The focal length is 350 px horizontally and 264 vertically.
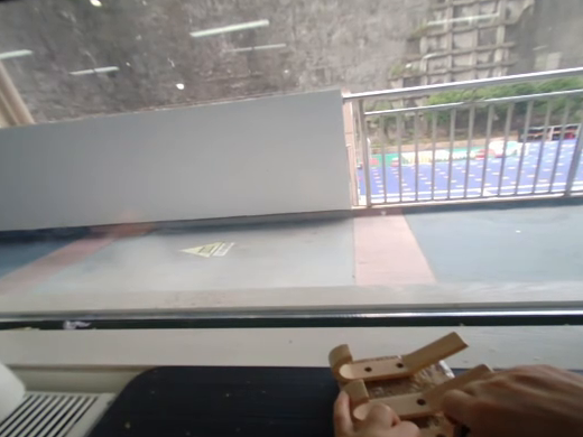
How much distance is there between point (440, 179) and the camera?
2.780 m

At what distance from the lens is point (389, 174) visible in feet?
9.274

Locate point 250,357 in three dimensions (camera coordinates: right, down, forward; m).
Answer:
(-0.060, 0.275, 0.504)

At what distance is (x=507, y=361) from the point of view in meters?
0.428

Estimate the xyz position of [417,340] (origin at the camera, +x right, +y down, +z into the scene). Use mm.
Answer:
(193, 248, 511)

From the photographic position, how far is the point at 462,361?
43.8 centimetres

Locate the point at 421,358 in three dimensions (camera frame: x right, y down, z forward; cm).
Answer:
(15.0, 21.2, 38.2)

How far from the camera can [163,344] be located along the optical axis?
558 mm

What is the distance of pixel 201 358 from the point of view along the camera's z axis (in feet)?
1.683

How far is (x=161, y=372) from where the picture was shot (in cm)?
49.4

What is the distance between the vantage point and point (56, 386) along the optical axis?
19.58 inches

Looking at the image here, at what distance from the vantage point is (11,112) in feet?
10.227
